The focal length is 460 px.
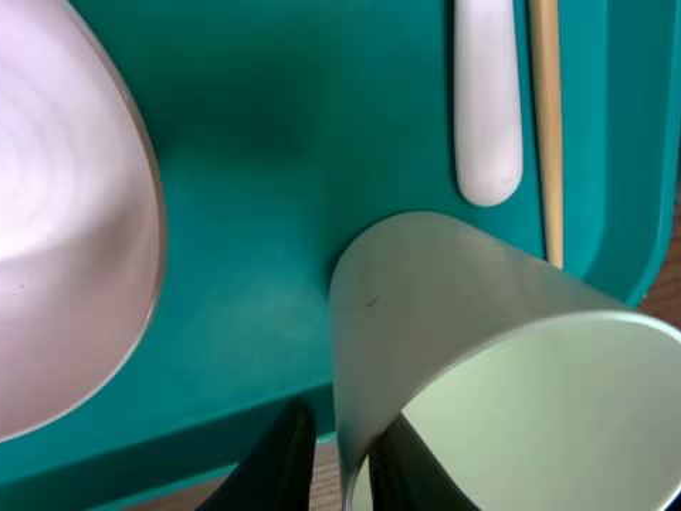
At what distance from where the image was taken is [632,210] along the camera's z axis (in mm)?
162

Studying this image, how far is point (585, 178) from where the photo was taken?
163 mm

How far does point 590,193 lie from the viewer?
16.6 centimetres

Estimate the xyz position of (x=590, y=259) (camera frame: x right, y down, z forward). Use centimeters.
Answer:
(9.7, 0.1, 17.7)

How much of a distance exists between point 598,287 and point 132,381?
0.18 m

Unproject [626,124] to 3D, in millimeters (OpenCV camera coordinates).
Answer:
(95, -44, 151)

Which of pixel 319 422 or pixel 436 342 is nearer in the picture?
pixel 436 342

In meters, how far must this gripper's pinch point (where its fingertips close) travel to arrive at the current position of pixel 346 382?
0.01

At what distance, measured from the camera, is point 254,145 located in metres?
0.14

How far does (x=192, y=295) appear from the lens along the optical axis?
156mm

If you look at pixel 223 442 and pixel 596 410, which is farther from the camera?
pixel 223 442

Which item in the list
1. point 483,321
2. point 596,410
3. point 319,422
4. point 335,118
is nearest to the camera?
point 483,321

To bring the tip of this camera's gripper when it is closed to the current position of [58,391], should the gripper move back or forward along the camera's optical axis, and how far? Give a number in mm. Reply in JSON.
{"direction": "forward", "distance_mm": 18}

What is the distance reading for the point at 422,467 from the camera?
0.07 metres

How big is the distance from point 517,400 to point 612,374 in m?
0.03

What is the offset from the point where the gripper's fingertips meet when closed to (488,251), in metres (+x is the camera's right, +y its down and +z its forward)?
(0.038, -0.035, 0.021)

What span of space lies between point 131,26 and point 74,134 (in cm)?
3.3

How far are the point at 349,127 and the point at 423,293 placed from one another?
0.07 meters

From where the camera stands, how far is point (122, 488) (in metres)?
0.17

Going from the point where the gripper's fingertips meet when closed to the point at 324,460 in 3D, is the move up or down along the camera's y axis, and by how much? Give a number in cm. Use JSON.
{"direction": "down", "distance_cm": 5.6}

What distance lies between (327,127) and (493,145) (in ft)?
0.17

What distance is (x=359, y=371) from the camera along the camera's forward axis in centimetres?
9.7

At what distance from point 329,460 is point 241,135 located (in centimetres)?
14.3

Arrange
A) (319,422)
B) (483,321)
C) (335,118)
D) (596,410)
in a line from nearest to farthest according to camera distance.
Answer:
(483,321), (596,410), (335,118), (319,422)

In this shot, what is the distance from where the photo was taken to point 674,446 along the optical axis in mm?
100

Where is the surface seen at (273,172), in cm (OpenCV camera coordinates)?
(-2.1, -2.6, 14.4)
